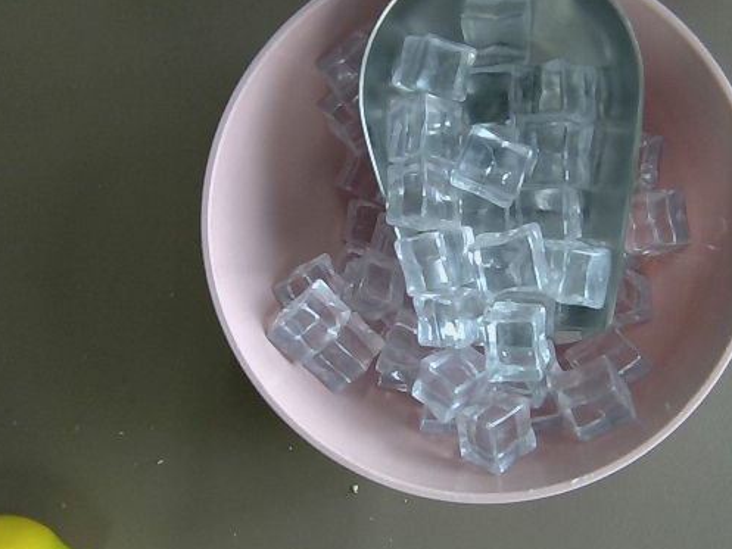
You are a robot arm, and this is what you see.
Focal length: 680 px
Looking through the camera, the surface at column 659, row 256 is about 286mm away.
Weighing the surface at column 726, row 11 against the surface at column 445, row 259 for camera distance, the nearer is the surface at column 445, row 259.
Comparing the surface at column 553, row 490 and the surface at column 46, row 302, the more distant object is the surface at column 46, row 302.
